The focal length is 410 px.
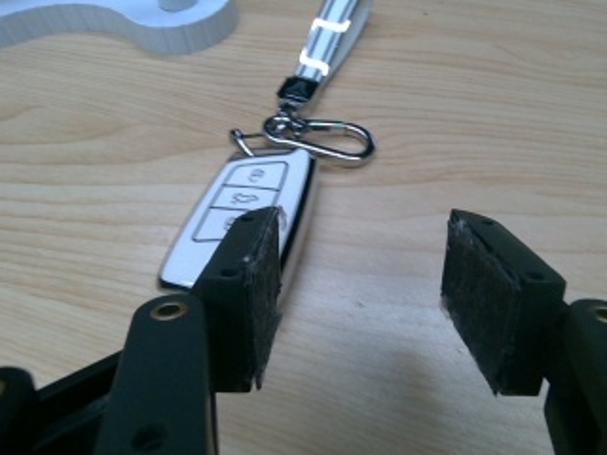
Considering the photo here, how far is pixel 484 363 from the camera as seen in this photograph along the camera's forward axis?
0.261 ft

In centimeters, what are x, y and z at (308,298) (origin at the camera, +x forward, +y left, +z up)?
(13.7, -0.2, -2.4)

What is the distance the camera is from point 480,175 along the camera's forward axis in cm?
16.1

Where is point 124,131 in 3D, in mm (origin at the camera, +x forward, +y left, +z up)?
(190, 80, 43)

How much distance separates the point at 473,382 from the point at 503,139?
10.4 cm

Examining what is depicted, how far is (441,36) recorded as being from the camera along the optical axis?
8.42 inches

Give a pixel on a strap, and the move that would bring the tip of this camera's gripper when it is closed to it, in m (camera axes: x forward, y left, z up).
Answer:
(331, 36), offset (0.082, 0.003, 0.096)

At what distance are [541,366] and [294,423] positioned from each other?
0.231 ft

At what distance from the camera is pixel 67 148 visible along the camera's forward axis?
186 mm

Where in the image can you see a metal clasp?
(317,137)

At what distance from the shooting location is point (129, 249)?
0.505 ft

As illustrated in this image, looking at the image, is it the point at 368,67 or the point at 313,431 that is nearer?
the point at 313,431

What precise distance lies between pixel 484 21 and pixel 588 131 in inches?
3.56

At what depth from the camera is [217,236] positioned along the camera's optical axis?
0.134 metres

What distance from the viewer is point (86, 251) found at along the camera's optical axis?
0.155 metres

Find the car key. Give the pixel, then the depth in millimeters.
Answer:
(215, 224), 137 millimeters

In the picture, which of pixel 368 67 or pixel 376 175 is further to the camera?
pixel 368 67

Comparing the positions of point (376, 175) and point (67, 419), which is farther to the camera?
point (376, 175)

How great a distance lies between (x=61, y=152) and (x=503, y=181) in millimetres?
186

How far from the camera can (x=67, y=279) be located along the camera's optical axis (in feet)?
0.488
